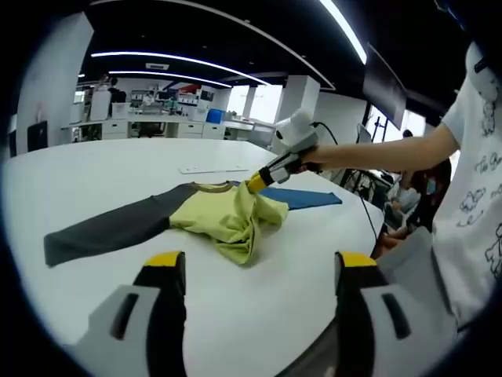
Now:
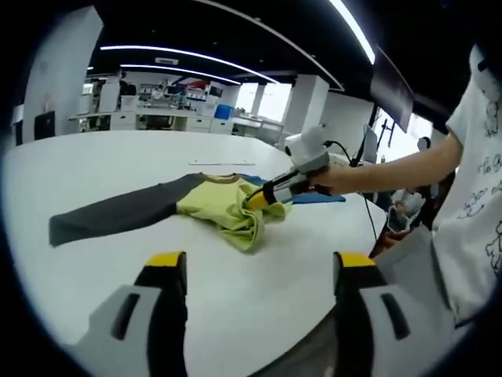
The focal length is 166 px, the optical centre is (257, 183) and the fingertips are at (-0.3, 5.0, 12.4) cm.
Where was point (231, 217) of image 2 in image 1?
[227, 230]
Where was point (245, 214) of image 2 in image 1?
[241, 225]
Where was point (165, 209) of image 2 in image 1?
[158, 223]
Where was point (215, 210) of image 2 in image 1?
[209, 223]
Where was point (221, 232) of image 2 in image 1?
[217, 245]
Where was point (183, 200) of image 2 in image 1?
[176, 213]
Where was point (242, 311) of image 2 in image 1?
[242, 326]
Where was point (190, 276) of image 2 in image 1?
[189, 281]
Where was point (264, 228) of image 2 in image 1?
[261, 239]
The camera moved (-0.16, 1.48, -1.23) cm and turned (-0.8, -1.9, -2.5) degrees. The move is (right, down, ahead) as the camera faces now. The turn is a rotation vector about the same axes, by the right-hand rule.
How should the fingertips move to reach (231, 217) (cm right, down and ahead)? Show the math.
In image 1: (227, 230)
Lens distortion: small
With the camera's turn undone = (227, 230) rotated by (0.8, 1.9, 2.5) degrees = (231, 226)
Parallax in y = 226 - 217 = 9 px, too small to triangulate
Depth by eye ~ 29.2 cm
Right of the camera ~ -4.7 cm
Down from the camera ~ 6.2 cm
Offset = (right, down, depth) - fingertips = (-4.7, 6.2, 29.2) - (-0.3, 5.0, 12.4) = (-4.4, 1.2, 16.8) cm
Between the fingers? no
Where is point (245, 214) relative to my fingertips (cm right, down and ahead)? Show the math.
In image 1: (241, 225)
Lens distortion: small
With the camera's turn undone = (241, 225) rotated by (0.8, 1.9, 2.5) degrees = (245, 222)
Parallax in y = 222 - 214 = 8 px, too small to triangulate
Depth by eye ~ 30.7 cm
Right of the camera ~ -2.2 cm
Down from the camera ~ 5.9 cm
Offset = (right, down, depth) - fingertips = (-2.2, 5.9, 30.7) - (-0.3, 5.0, 12.4) = (-1.9, 0.9, 18.3) cm
Between the fingers? no
